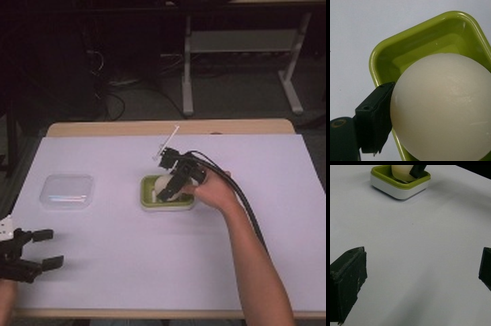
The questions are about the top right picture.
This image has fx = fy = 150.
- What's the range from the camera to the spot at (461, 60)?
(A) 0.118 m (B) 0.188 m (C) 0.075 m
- (C)
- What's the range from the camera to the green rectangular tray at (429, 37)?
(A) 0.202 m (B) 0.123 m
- (B)
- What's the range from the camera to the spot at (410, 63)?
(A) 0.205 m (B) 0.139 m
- (B)
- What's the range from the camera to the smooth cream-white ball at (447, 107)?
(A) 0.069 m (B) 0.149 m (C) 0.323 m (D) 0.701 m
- (A)
